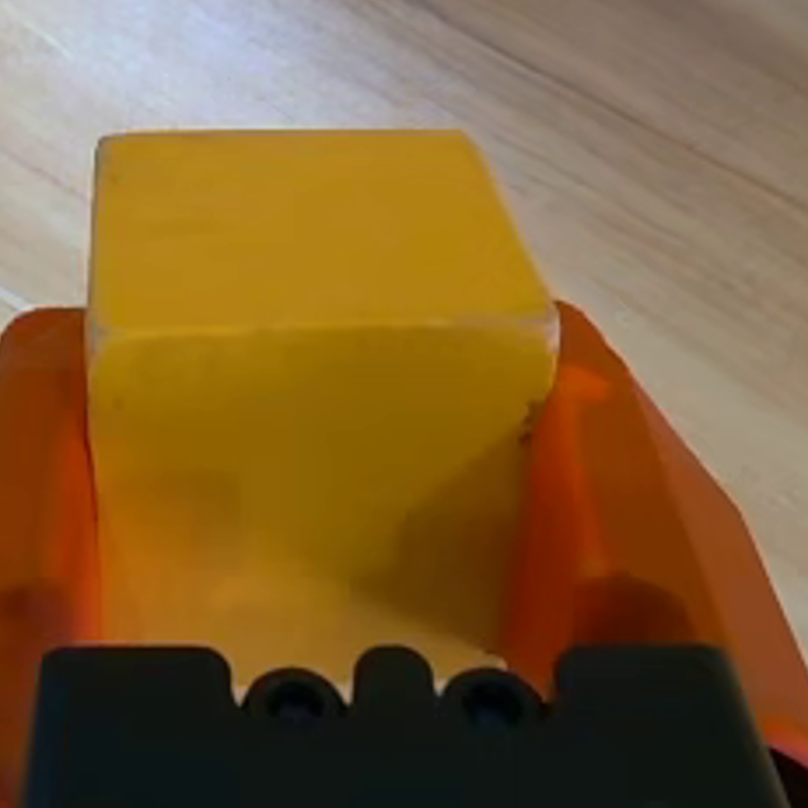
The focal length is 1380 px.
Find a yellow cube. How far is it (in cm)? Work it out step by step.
Pixel: (320, 302)
Endpoints: (89, 407), (536, 407)
Apparent span = 536 - 89 = 447 px
True span ≈ 3.8 cm
Depth = focal length * true span / apparent span = 1380 * 3.8 / 447 = 11.7 cm
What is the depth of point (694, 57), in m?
0.250
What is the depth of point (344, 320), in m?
0.112
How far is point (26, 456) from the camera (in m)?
0.115
